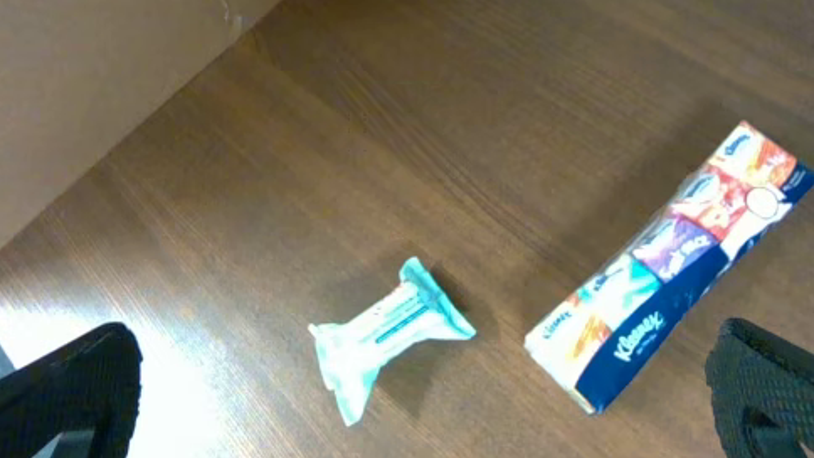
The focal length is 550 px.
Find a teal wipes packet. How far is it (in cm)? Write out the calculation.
Location: (412, 317)
Edges: (325, 379), (443, 292)
Span in pixels = √((443 - 325)² + (379 - 292)²) = 147 px
Real span ≈ 11.5 cm
Distance from the camera = focal length × real span / span in pixels = 550 × 11.5 / 147 = 43.0 cm
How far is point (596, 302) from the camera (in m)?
0.414
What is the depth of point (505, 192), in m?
0.526
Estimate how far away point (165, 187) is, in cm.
57.4
